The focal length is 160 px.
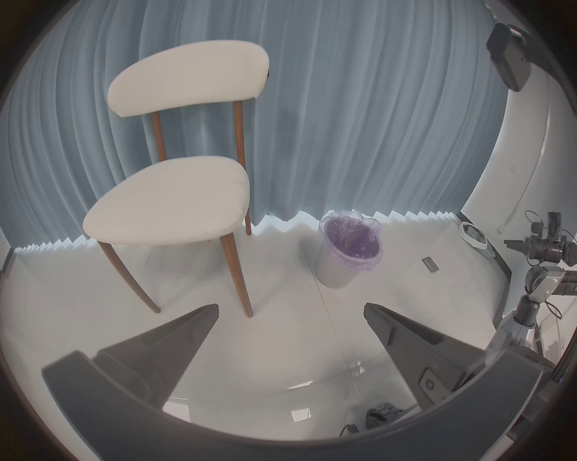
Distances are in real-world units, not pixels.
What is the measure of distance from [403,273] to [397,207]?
55.1cm

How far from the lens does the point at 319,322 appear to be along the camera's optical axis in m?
0.531

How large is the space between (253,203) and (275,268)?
1.088 feet

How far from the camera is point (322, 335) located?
1.617ft

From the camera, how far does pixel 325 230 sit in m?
0.584

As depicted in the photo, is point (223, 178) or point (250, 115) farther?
point (250, 115)

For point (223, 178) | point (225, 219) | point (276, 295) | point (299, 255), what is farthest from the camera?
point (299, 255)

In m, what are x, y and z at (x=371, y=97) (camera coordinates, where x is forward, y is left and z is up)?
(0.542, -0.401, 0.640)

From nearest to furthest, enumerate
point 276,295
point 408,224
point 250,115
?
point 250,115
point 276,295
point 408,224

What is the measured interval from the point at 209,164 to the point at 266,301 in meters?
0.516

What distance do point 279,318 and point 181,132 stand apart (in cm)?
82.0

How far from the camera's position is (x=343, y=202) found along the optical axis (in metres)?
0.966

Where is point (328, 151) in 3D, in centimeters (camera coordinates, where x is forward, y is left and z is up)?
(73.1, -20.6, 40.8)

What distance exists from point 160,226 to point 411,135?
3.801 ft

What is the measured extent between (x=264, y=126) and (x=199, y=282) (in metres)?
0.696

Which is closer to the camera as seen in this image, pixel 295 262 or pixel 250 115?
pixel 250 115

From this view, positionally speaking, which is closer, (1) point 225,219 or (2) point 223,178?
(1) point 225,219

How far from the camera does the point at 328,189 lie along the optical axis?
0.828m

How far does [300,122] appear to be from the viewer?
20.99 inches

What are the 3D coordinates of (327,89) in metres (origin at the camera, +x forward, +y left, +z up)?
(0.500, -0.164, 0.595)

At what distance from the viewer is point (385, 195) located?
956mm

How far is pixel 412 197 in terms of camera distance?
3.229 ft

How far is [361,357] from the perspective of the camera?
1.498 ft
